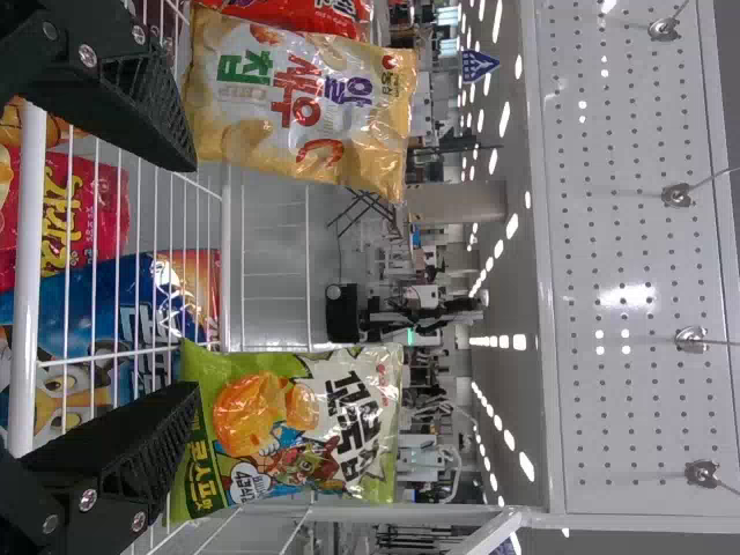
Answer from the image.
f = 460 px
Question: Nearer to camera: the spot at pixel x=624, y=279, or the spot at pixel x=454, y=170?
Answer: spot at pixel x=624, y=279

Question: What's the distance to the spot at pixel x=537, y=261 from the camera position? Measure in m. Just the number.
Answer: 0.469

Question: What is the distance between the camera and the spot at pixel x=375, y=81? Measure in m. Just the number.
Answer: 0.477

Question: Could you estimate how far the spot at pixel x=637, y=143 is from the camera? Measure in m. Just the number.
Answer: 0.466

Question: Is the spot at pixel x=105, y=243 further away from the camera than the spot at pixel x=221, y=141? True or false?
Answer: True.

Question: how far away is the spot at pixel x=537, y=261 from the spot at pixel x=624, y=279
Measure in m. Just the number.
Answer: 0.087

